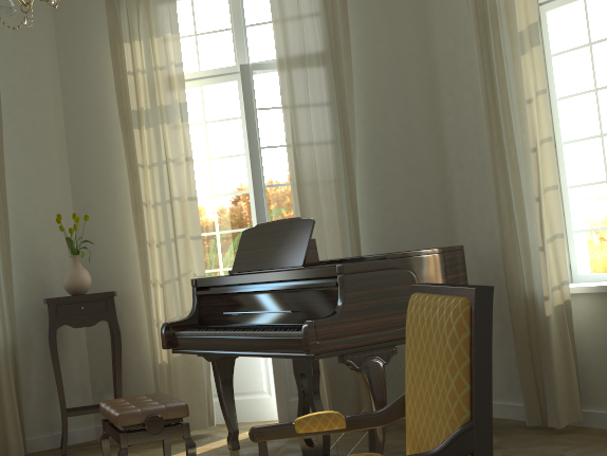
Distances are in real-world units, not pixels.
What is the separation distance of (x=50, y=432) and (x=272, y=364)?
174 centimetres

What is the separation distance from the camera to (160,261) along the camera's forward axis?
6810 mm

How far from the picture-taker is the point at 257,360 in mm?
7217

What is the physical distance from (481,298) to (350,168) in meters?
4.32

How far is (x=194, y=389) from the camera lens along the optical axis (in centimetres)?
686

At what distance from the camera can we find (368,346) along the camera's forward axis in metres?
4.65

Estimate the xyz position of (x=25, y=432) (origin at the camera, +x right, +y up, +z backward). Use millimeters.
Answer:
(-2046, -1508, -6769)

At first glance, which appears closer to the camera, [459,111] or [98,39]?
[459,111]

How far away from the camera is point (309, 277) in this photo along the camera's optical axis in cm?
480

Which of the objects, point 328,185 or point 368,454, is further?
point 328,185

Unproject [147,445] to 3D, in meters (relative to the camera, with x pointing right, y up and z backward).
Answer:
(-1.11, -1.55, -6.62)

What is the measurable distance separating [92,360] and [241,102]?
7.56ft

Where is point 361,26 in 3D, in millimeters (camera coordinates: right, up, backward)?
(411, 1450, -6836)

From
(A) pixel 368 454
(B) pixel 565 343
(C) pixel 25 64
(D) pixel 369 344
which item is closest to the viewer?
(A) pixel 368 454

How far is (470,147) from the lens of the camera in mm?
6510

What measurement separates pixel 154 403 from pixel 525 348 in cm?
248

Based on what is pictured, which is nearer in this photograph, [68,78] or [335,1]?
[335,1]

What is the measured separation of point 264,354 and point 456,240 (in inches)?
91.6

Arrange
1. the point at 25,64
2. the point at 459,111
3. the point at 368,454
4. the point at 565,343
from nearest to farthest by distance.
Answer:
the point at 368,454, the point at 565,343, the point at 459,111, the point at 25,64

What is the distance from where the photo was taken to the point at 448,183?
21.9 ft

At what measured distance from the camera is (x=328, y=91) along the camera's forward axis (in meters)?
6.68

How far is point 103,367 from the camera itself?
7.09m

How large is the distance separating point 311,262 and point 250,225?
233 cm
